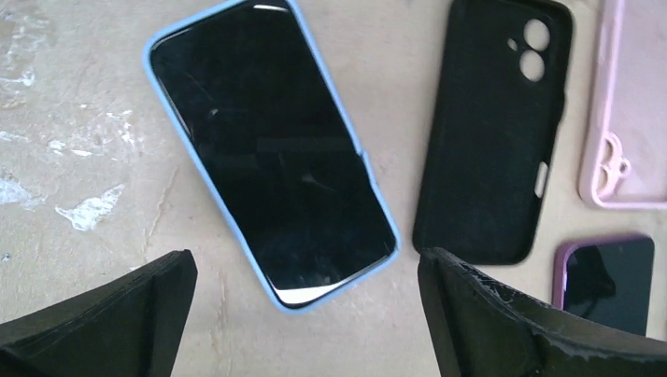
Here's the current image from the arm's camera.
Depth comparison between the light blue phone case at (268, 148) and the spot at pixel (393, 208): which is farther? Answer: My answer is the spot at pixel (393, 208).
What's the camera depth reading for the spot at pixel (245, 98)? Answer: The depth is 18.4cm.
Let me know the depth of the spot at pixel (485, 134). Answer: The camera is 22.6cm from the spot at pixel (485, 134).
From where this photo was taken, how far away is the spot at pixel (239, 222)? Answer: Around 19.1cm.
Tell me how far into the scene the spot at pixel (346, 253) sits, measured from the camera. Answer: I'd say 20.8cm.
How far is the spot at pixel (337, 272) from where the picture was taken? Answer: The camera is 20.8cm from the spot at pixel (337, 272).
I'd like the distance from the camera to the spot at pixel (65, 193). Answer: I'd estimate 18.2cm.
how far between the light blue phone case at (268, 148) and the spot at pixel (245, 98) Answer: Roughly 2.5cm in a straight line.
